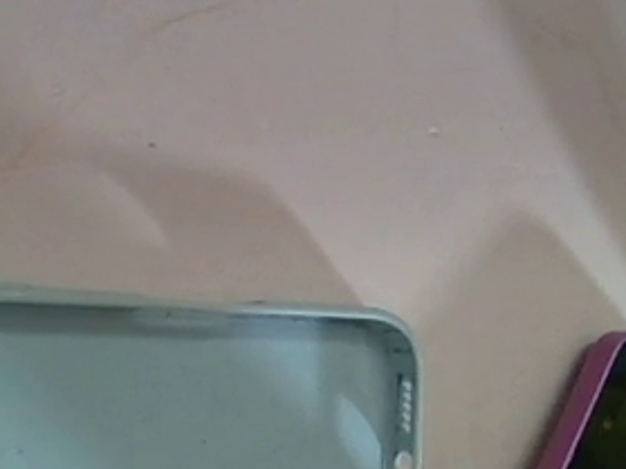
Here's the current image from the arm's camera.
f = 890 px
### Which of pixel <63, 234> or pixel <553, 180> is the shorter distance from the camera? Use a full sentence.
The nearer to the camera, of pixel <63, 234> and pixel <553, 180>, is pixel <63, 234>.

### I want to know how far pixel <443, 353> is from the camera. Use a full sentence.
The camera sees pixel <443, 353> at a depth of 8.1 in.

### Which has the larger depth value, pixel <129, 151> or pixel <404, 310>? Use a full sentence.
Between pixel <129, 151> and pixel <404, 310>, the more distant from the lens is pixel <404, 310>.

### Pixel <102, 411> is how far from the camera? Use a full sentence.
By my estimate, pixel <102, 411> is 6.2 in from the camera.

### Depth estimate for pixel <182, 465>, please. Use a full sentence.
The z-distance from the camera to pixel <182, 465> is 6.5 in.

